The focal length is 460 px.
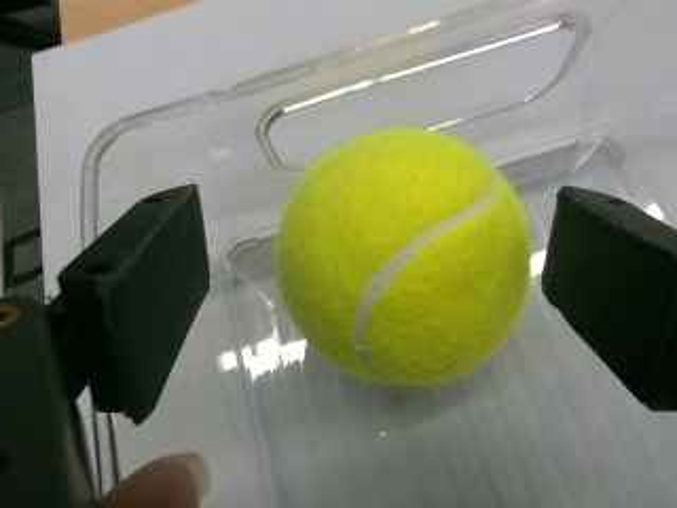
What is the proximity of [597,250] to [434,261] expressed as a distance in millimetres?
32

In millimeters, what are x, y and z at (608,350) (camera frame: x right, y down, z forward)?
(52, 18, 86)

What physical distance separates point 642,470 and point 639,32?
161 mm

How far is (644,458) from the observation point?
0.427ft

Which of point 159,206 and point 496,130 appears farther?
point 496,130

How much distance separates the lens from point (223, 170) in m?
0.184

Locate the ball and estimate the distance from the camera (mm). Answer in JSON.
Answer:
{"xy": [405, 255], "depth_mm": 97}

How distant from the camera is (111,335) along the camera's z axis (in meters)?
0.072

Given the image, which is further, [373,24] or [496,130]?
[373,24]

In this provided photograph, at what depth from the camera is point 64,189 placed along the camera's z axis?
0.197m

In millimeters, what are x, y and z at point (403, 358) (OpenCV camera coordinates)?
(15, 24, 105)

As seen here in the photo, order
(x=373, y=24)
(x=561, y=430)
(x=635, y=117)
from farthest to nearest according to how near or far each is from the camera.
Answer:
1. (x=373, y=24)
2. (x=635, y=117)
3. (x=561, y=430)

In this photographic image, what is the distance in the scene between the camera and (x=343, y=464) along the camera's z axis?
0.140m

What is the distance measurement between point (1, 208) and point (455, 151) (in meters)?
1.217

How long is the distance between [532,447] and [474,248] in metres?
0.074

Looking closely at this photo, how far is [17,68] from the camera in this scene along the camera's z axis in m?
1.184

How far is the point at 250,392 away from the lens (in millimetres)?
151

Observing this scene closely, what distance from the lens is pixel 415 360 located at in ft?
0.345

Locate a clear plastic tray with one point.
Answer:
[174, 128]
